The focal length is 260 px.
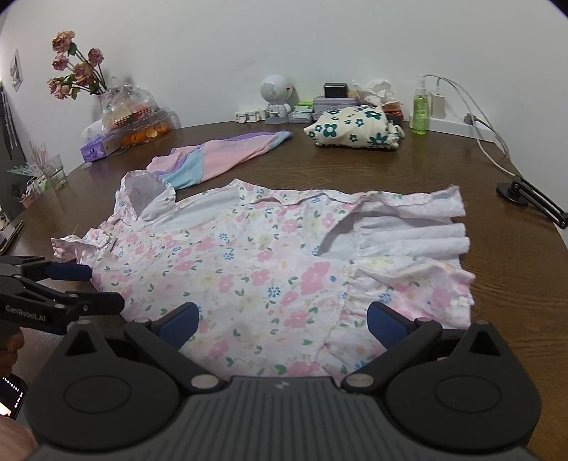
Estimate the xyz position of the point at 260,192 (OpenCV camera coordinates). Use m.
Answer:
(-0.031, -0.062, 0.338)

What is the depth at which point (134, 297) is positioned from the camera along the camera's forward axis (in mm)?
205

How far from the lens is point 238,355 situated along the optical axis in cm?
15.8

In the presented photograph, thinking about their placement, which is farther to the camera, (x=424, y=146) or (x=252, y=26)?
(x=252, y=26)

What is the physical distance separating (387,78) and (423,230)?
0.500 metres

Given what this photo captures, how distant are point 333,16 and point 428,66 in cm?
25.5

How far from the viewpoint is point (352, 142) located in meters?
0.425

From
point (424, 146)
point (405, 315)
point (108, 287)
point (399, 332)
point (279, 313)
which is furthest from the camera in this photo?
point (424, 146)

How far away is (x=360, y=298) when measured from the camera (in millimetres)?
180

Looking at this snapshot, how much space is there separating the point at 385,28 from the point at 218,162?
500 mm

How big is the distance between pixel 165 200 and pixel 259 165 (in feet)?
0.589

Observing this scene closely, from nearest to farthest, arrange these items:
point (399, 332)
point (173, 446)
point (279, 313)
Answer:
point (173, 446) → point (399, 332) → point (279, 313)

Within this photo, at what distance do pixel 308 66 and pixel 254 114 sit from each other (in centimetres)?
20.5

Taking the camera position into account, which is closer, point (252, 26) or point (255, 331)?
point (255, 331)

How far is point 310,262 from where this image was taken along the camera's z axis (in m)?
0.216

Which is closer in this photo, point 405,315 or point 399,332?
point 399,332

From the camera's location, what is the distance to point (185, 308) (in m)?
0.118

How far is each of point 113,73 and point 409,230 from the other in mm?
1209

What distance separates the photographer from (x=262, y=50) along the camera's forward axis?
0.586 meters

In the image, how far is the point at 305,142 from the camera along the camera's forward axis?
1.640ft

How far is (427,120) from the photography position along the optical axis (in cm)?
48.1

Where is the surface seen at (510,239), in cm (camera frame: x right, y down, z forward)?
(26.0, -0.1, 22.3)

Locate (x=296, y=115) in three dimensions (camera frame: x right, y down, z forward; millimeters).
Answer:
(32, -316, 616)
